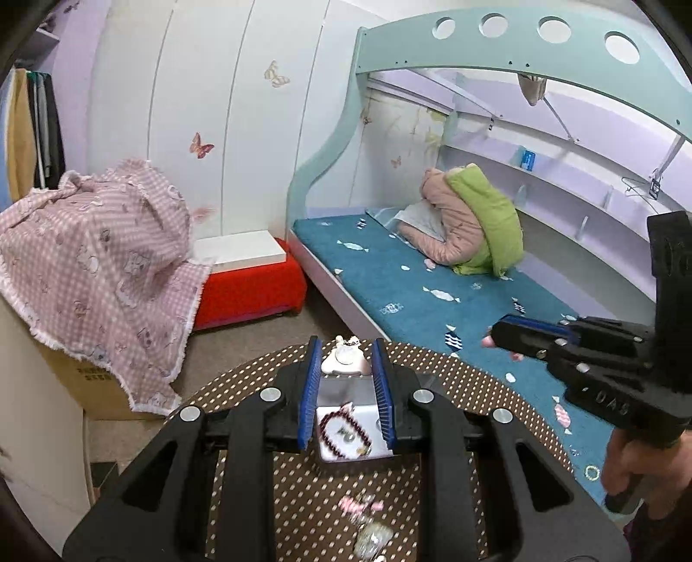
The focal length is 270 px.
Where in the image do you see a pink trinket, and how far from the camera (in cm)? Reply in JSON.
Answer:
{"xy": [359, 504], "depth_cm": 19.4}

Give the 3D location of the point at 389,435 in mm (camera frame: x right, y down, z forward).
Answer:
(13, 46, 68)

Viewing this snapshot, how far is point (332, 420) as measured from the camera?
28.0cm

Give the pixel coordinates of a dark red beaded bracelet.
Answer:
(333, 432)

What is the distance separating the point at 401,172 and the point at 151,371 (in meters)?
1.78

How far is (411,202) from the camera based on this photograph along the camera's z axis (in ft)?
6.22

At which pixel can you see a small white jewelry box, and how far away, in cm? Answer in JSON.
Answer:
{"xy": [368, 415], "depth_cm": 29.4}

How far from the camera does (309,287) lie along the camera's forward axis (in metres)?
1.60

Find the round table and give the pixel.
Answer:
(437, 368)

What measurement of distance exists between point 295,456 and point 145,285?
2.603 feet

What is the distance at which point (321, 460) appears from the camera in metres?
0.18

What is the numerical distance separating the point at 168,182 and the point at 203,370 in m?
0.82

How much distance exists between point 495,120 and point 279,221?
5.233ft

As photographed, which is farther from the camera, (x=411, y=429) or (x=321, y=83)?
(x=321, y=83)

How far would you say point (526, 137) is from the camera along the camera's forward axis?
1.22 m

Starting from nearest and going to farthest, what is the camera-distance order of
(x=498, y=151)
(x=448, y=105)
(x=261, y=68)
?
(x=261, y=68)
(x=498, y=151)
(x=448, y=105)

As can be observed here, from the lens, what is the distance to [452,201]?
1.24 metres

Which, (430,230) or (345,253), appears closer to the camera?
(345,253)

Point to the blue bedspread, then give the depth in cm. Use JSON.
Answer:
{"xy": [415, 285], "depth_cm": 111.1}

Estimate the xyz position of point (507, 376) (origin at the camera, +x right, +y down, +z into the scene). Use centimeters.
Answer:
(53.2, 32.2, 71.5)

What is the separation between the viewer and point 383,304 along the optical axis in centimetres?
96.8

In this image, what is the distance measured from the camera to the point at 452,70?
1.38 metres
